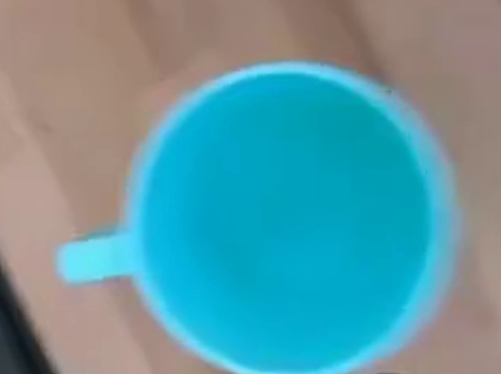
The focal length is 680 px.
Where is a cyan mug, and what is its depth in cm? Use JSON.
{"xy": [293, 221], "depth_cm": 25.1}
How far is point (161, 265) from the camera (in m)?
0.20
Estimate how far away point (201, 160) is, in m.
0.22
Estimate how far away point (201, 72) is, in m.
0.27
